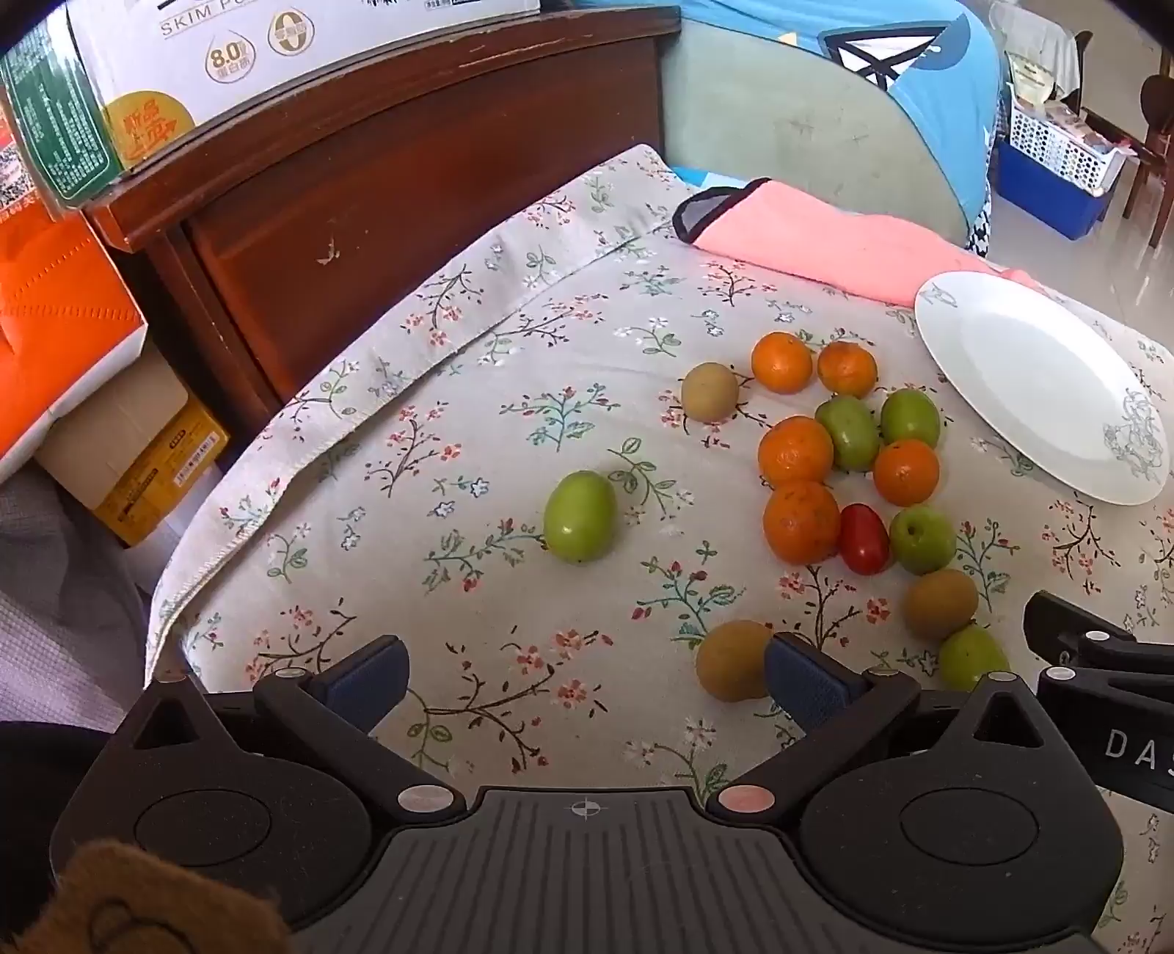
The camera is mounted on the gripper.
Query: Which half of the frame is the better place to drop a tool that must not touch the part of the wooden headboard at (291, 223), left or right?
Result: Right
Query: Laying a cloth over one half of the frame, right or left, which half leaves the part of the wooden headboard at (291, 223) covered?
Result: Left
